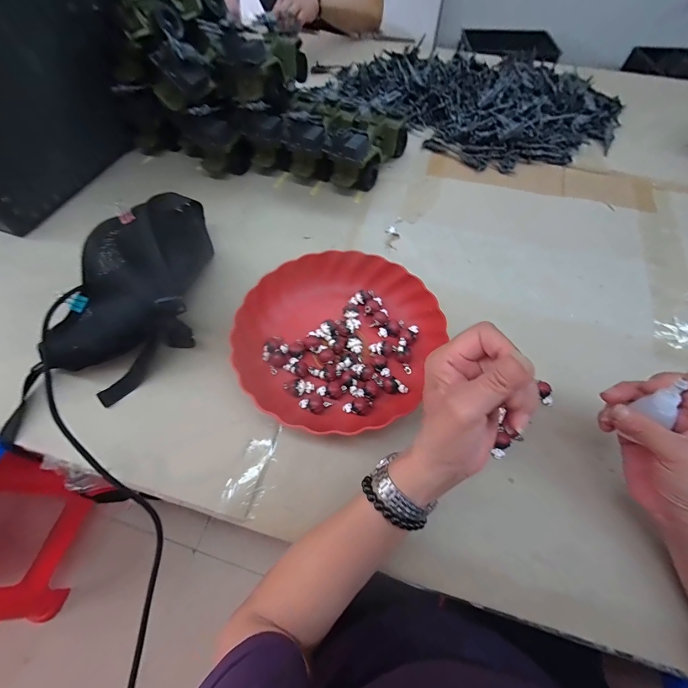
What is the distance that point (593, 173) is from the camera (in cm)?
63.0

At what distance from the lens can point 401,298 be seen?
0.435 metres

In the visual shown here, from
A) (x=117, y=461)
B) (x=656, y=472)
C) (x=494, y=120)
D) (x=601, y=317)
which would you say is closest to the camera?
(x=656, y=472)

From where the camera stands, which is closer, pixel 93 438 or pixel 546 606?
pixel 546 606

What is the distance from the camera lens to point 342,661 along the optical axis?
35.4 cm

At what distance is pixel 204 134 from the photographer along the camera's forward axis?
0.551 m

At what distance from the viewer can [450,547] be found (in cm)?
32.5

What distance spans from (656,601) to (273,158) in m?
0.759

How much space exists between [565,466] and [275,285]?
39.6cm

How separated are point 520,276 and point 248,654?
540 millimetres

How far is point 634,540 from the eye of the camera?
32.1 centimetres

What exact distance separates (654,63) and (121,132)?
2691mm

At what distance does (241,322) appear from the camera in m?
0.397

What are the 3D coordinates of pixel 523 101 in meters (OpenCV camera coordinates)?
(0.364, -0.493, 0.668)

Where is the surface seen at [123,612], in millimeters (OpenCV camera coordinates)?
(-631, 769, 941)

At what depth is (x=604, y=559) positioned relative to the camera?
1.036 ft

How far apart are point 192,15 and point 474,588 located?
0.853 m

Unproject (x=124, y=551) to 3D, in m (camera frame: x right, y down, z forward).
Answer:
(-0.644, 0.608, 0.965)

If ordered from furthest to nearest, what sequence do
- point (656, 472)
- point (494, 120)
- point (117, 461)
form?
point (494, 120), point (117, 461), point (656, 472)

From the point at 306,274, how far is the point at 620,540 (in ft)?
1.469

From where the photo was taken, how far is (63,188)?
0.560 meters

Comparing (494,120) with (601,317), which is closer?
(601,317)

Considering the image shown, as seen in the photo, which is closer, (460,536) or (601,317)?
(460,536)
